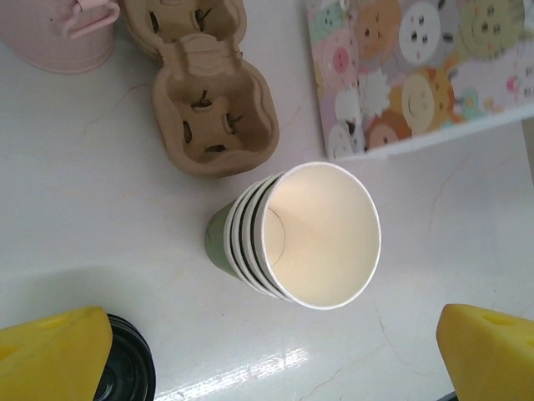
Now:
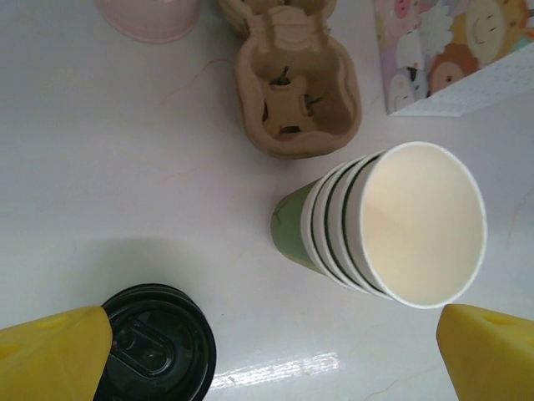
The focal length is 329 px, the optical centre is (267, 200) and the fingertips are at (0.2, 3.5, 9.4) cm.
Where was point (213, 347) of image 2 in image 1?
[152, 369]
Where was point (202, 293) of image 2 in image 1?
[144, 315]
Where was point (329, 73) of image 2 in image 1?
[247, 94]
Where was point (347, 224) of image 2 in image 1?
[255, 240]
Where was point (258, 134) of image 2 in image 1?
[179, 158]
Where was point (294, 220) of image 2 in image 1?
[219, 237]
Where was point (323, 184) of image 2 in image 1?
[239, 203]
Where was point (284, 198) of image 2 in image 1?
[213, 215]
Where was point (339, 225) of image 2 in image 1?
[249, 242]
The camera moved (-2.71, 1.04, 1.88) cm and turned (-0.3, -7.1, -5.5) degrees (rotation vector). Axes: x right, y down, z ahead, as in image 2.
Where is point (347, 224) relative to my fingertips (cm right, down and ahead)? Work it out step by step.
Same point in image 1: (255, 240)
Lens distortion: small
Without the rotation = (255, 240) rotated by (0.3, 7.1, 5.5) degrees = (292, 239)
Shift in x = 292 - 347 = -55 px
Pixels from centre = 292 - 267 = 25 px
Depth = (focal length · move right - pixels from centre · move ahead) / shift = (329 · (-2.71) - 25 · 1.88) / (-55) = (-891.59 - 47) / (-55) = -938.59 / (-55) = 17.1 cm
Right of the camera = (x - centre x) · depth / focal length = (347 - 267) · 17.1 / 329 = 4.2 cm
Down from the camera = (y - centre y) · depth / focal length = (224 - 200) · 17.1 / 329 = 1.2 cm
Offset = (right, down, depth) - fingertips = (4.2, 1.2, 17.1) - (0.2, 3.5, 9.4) = (4.0, -2.3, 7.7) cm
Would the fingertips close on that exact spot? no
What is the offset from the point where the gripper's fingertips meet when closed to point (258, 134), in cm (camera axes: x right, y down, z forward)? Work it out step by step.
Same point in image 1: (179, 158)
Lens distortion: small
Without the rotation = (179, 158) rotated by (0.3, 7.1, 5.5) degrees = (226, 151)
Shift in x = 226 - 258 = -32 px
Pixels from centre = 226 - 267 = -41 px
Depth = (focal length · move right - pixels from centre · move ahead) / shift = (329 · (-2.71) - (-41) · 1.88) / (-32) = (-891.59 - (-77.08)) / (-32) = -814.51 / (-32) = 25.5 cm
Right of the camera = (x - centre x) · depth / focal length = (258 - 267) · 25.5 / 329 = -0.7 cm
Down from the camera = (y - centre y) · depth / focal length = (134 - 200) · 25.5 / 329 = -5.1 cm
Offset = (right, down, depth) - fingertips = (-0.7, -5.1, 25.5) - (0.2, 3.5, 9.4) = (-0.9, -8.6, 16.1) cm
Would the fingertips close on that exact spot? no
